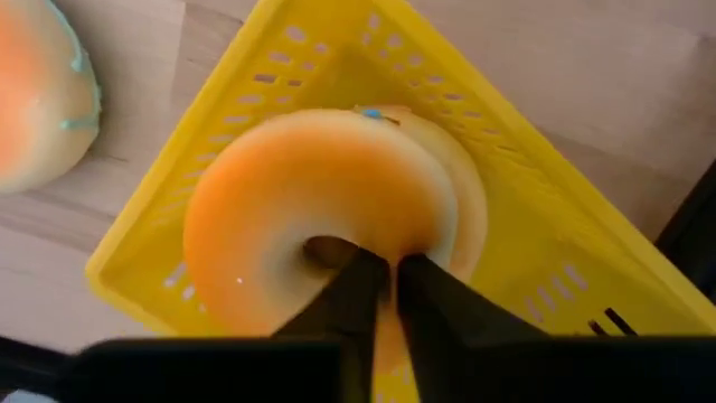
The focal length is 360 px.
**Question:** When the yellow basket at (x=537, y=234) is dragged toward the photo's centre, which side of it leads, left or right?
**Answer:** Left.

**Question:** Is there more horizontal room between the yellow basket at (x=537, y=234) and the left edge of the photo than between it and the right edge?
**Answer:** Yes.

